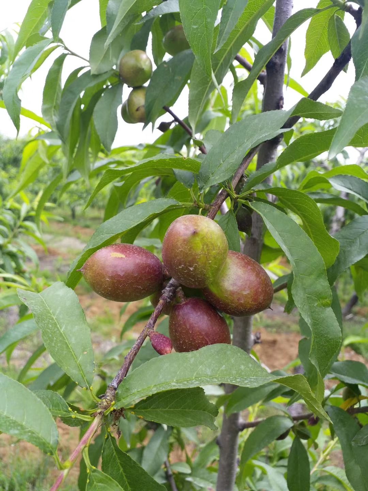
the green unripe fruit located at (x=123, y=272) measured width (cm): 3
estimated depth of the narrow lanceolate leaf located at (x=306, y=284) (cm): 35
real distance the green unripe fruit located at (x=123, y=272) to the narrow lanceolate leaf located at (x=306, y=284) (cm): 11
